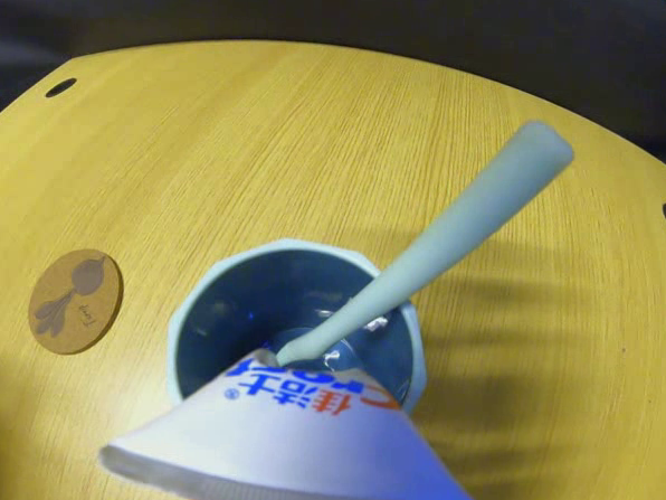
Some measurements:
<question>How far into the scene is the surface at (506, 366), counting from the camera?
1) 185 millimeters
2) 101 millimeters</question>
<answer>1</answer>
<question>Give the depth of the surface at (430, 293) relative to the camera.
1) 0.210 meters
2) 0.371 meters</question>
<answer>1</answer>
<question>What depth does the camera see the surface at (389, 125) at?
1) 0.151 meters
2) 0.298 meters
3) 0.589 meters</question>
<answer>2</answer>
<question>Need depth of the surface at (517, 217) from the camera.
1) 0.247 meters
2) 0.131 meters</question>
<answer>1</answer>
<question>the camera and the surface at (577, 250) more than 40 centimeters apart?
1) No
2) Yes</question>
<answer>1</answer>
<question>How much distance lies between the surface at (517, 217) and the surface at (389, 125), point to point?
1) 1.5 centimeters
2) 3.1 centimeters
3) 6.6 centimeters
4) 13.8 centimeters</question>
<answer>4</answer>
